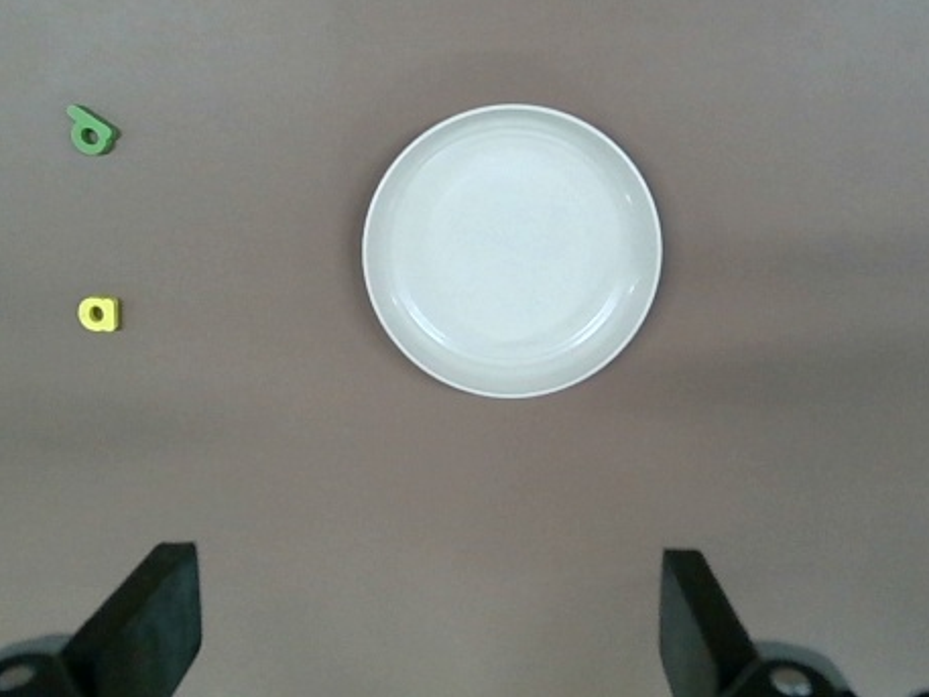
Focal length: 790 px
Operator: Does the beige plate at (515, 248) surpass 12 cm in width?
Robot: Yes
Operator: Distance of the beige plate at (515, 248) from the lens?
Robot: Approximately 54.3 cm
